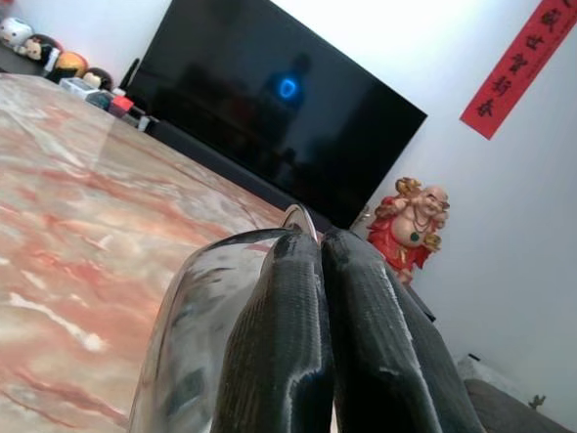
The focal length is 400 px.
Question: Could you check if point (315, 279) is closer to the camera than 11 centimetres? True or false?
Answer: True.

Question: What is the true 3D distance from point (315, 279) to point (163, 159)? [centimetres]
Answer: 77.3

Question: Point (100, 238) to point (294, 287), how far? [centimetres]
Answer: 39.3

Question: need distance point (106, 392) to point (94, 122)
[centimetres]
Answer: 62.4

Question: Does the camera see point (168, 198) at a greater distance than point (163, 159)? True or false?
Answer: False.

Question: Is point (106, 392) out past 50 centimetres from the camera? True or false?
Answer: False.

